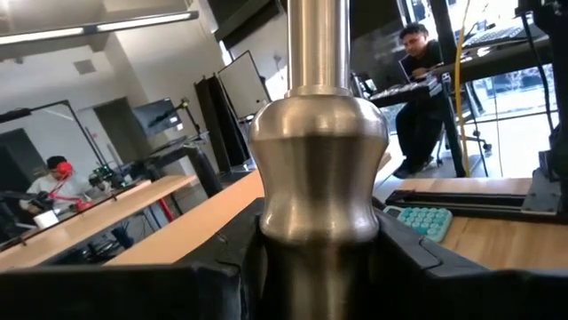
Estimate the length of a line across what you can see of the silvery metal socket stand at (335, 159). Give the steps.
Real size ≈ 3.4 cm
Edge pixels: (256, 159), (380, 159)
Size in pixels = 380 - 256 = 124 px
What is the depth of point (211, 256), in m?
0.06
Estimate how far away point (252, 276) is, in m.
0.06
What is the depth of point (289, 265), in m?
0.07
